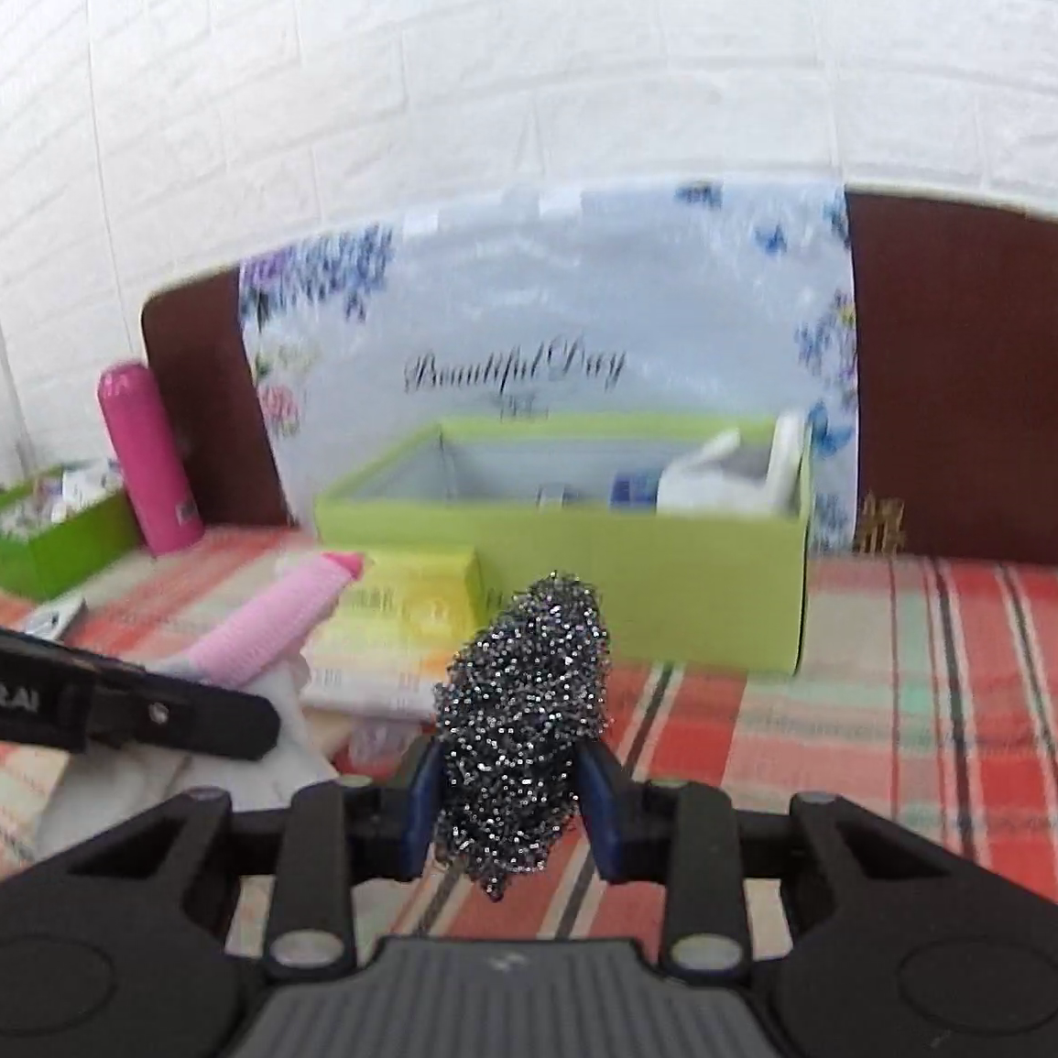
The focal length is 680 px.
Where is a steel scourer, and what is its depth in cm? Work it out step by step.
Location: (523, 710)
Opposite edges: (437, 732), (589, 741)
Apparent size = √((589 − 437)² + (741 − 732)²) = 152 px
True size ≈ 3.1 cm
Distance = focal length × true size ÷ apparent size = 680 × 3.1 ÷ 152 = 13.9 cm
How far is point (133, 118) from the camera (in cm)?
50.5
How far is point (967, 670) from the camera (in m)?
0.300
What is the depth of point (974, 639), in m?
0.317
